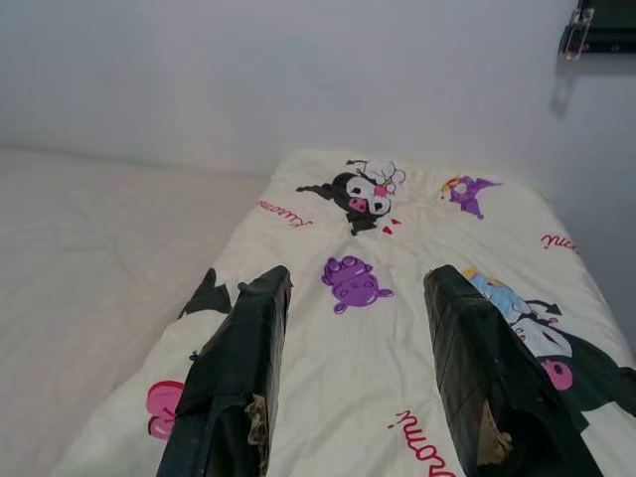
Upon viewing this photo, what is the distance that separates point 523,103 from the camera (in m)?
0.813

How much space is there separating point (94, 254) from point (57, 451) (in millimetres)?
410

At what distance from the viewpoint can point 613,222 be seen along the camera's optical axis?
87.5 cm

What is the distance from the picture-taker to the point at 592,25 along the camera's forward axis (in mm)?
714

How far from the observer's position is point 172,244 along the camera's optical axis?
799 mm

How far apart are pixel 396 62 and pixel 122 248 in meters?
0.672

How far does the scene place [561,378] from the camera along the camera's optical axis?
0.478 meters

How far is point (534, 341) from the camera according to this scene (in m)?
0.526

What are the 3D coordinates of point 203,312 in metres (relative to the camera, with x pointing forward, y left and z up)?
(0.552, 0.155, -0.107)

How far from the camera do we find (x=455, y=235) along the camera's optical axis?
0.746 meters

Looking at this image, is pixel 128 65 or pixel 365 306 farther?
pixel 128 65

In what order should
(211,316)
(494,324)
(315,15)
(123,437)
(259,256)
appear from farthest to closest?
(315,15) → (259,256) → (211,316) → (123,437) → (494,324)

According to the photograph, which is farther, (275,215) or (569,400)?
(275,215)

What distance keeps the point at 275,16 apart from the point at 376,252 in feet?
1.781

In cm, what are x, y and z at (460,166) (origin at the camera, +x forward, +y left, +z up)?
(89.3, -32.0, 15.1)

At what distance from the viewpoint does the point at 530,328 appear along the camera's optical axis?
0.546 meters

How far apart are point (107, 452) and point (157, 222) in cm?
53.9

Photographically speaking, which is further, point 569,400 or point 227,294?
point 227,294

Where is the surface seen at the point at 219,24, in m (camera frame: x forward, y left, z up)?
(0.867, 0.210, 0.455)

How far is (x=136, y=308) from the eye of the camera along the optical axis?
25.73 inches

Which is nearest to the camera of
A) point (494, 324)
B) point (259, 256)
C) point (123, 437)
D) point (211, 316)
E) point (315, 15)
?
point (494, 324)

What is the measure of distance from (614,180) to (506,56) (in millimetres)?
349

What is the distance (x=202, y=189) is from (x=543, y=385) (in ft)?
3.193
